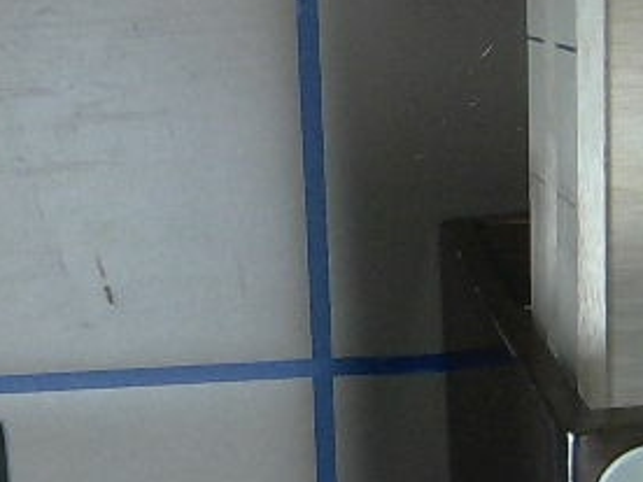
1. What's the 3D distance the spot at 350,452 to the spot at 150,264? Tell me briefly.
Roughly 14.0 cm in a straight line.
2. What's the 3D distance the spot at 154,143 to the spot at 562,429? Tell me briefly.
Roughly 25.0 cm in a straight line.
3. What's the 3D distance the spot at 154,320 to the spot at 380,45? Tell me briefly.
Roughly 17.1 cm in a straight line.
